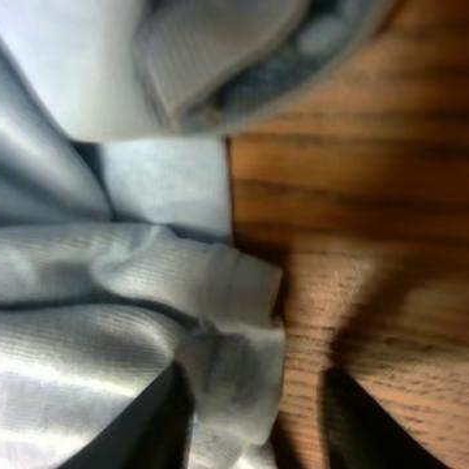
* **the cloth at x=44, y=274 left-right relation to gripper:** Left.
